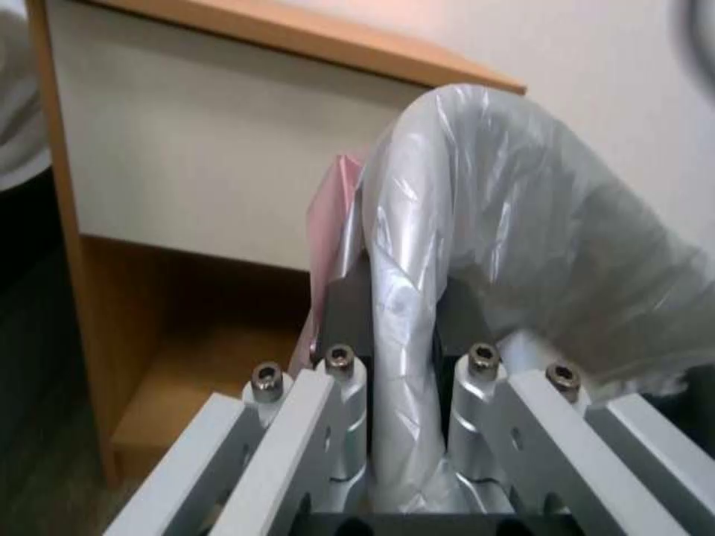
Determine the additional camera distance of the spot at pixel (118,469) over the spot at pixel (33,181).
9.0 centimeters
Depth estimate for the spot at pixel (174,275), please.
58.7 centimeters
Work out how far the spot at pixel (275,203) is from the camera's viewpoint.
34.7 centimeters
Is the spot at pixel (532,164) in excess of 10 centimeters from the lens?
yes
